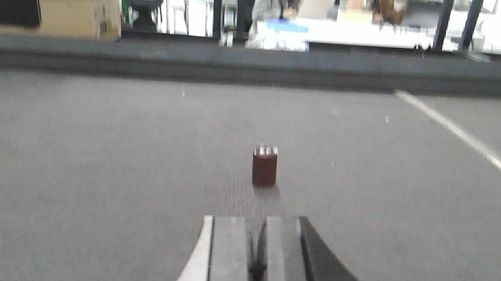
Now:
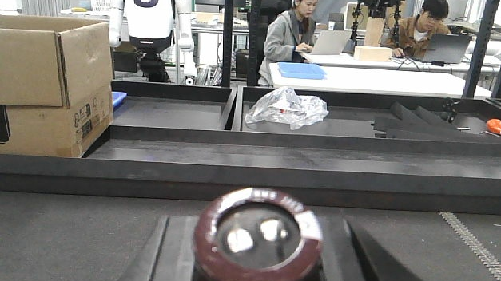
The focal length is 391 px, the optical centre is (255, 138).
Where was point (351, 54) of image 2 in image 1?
[335, 19]
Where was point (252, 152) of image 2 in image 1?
hidden
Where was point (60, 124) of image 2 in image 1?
[84, 13]
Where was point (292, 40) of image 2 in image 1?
[278, 6]
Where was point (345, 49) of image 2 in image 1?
[329, 15]
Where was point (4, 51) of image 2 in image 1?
out of view
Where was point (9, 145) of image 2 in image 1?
[42, 29]
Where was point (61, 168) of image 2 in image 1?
[85, 47]
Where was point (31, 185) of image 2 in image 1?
[60, 63]
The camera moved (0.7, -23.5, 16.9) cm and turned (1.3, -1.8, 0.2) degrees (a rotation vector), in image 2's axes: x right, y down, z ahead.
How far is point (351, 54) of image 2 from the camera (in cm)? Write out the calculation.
In image 1: (335, 19)
Lens distortion: small
Corrected for the turn = (335, 19) rotated by (-1.3, 1.8, -0.2) degrees = (347, 28)
Shift in y = 28 - 54 = -26 px
Pixels from centre = 28 - 138 = -110 px
Depth = (focal length × move down - pixels from centre × move ahead) / shift = (391 × (-23.5) - (-110) × 16.9) / (-26) = (-9188.5 - (-1859)) / (-26) = -7329.5 / (-26) = 281.9 cm
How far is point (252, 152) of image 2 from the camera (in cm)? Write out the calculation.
In image 1: hidden, so can't triangulate
Depth ≈ 96.5 cm
